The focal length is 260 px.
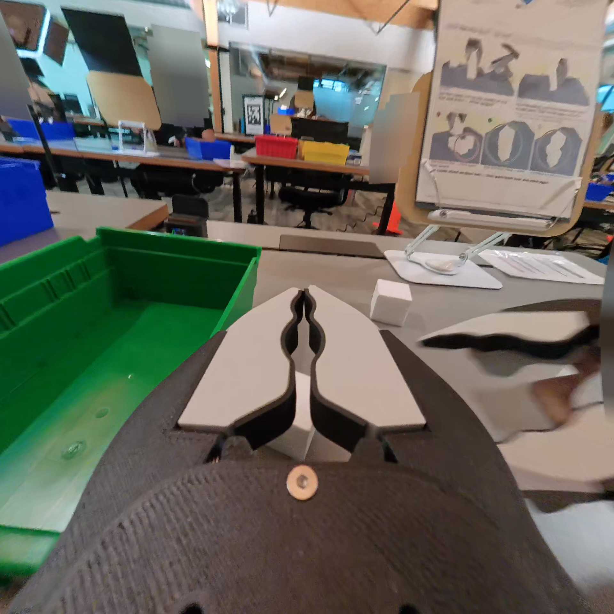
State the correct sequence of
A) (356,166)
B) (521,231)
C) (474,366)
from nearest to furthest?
(474,366)
(521,231)
(356,166)

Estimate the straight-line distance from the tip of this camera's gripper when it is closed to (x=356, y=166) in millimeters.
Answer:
1862

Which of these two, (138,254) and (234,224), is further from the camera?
(234,224)

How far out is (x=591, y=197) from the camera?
1.92 meters

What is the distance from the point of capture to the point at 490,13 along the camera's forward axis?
412mm

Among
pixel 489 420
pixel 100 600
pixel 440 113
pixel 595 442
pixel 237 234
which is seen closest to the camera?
pixel 100 600

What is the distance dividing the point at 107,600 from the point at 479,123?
60.5cm

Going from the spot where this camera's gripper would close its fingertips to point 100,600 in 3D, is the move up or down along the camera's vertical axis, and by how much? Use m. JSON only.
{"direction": "down", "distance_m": 0.052}

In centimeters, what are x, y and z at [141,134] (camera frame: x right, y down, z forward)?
(-101.3, -105.4, 157.4)

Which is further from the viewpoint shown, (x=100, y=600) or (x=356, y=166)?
(x=356, y=166)

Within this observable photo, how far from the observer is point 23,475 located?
189 millimetres

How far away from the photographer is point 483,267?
0.64m

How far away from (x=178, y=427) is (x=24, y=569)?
0.14m

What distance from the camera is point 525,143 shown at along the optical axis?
0.43 m

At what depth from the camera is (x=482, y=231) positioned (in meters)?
2.57

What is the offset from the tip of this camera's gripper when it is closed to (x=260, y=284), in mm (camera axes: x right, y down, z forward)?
(-81, -30, 311)

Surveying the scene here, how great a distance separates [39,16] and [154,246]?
1.89 metres

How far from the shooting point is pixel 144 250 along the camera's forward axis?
13.32 inches

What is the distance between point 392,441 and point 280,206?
3993 mm

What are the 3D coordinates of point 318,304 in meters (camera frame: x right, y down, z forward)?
(0.005, -0.001, 0.109)

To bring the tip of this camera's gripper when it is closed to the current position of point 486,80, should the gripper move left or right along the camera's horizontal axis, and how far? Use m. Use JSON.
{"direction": "right", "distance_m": 0.293}

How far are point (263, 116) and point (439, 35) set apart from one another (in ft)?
7.79

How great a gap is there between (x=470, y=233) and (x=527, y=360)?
2.97m

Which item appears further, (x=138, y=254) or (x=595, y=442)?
(x=138, y=254)

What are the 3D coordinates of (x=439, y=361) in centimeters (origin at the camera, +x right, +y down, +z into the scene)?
(17.4, 7.2, 33.8)

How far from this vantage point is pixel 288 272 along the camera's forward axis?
50.5 centimetres

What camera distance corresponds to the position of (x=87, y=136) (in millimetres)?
3083
